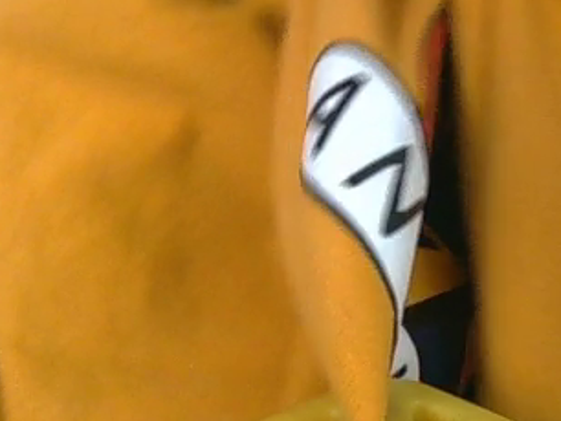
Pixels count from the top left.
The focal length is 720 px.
measured distance the surface at (21, 90) to the t-shirt at (127, 169)	2.5cm
the surface at (242, 90)–the surface at (187, 385) distance	5.7cm
the surface at (213, 268)-the surface at (505, 189) closer to camera	The surface at (505, 189)
Distance (the surface at (208, 97), the surface at (391, 213))	6.9cm
camera-to-surface at (21, 90) distance	14.1cm
estimated depth of the t-shirt at (127, 169)	14.0cm
